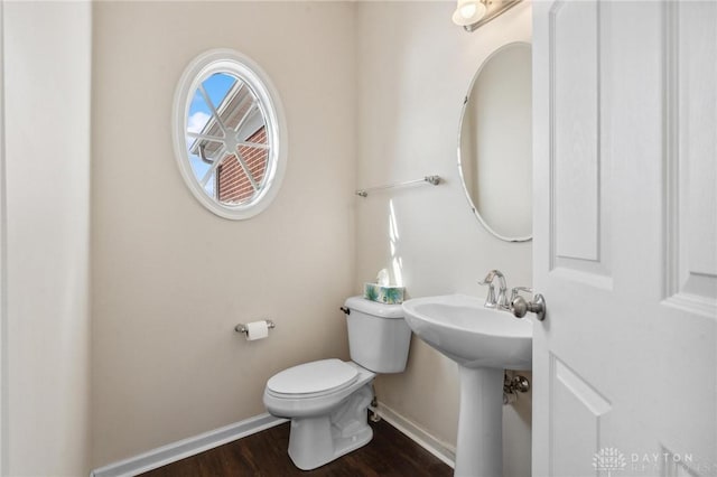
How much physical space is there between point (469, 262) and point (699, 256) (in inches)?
46.9

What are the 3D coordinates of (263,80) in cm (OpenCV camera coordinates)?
(-55, -92, 202)

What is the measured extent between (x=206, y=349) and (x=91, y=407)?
1.67 feet

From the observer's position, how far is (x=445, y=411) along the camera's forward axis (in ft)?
5.62

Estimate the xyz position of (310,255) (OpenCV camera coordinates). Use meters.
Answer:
(-0.30, 0.11, 2.18)

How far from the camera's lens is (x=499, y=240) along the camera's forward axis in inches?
57.4

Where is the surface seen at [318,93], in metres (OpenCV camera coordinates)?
(-0.25, -0.92, 2.22)

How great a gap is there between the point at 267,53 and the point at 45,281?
1.78 metres

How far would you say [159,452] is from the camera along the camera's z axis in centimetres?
170

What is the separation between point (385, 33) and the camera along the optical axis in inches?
82.4

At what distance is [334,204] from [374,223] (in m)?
0.30

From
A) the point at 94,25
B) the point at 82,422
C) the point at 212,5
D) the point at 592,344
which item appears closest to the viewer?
the point at 592,344

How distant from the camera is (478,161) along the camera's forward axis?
1.55m

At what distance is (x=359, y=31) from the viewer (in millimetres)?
2330

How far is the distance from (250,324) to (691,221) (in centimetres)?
184

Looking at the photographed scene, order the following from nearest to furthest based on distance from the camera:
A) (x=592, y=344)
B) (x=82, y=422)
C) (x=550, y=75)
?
1. (x=592, y=344)
2. (x=550, y=75)
3. (x=82, y=422)

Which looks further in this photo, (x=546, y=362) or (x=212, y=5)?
(x=212, y=5)

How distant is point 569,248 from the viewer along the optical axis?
0.69 m

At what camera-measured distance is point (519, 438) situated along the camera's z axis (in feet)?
4.59

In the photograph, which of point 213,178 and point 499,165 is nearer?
point 499,165

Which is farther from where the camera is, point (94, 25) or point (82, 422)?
point (94, 25)

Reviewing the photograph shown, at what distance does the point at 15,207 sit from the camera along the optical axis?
50 cm

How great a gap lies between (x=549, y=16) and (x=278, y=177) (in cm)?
156
